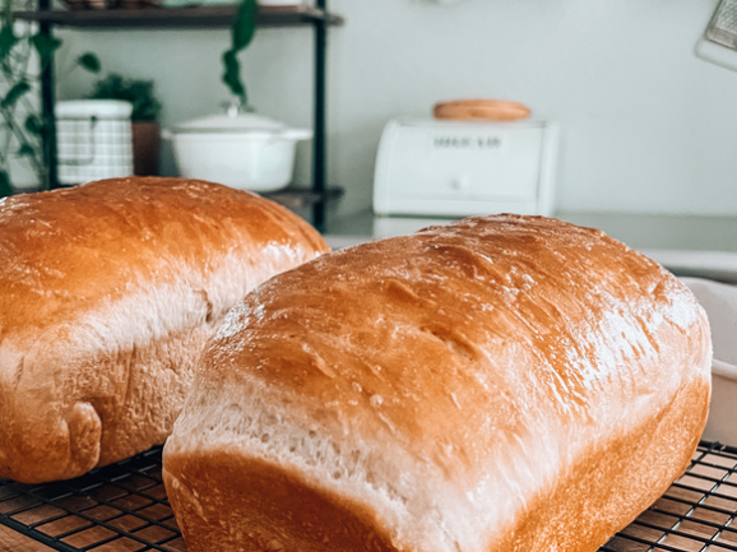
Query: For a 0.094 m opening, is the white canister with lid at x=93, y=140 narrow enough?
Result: nope
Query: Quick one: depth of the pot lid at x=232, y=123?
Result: 2.56 m
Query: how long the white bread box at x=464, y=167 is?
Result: 0.33 m
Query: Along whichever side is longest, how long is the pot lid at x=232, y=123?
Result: 0.21 m
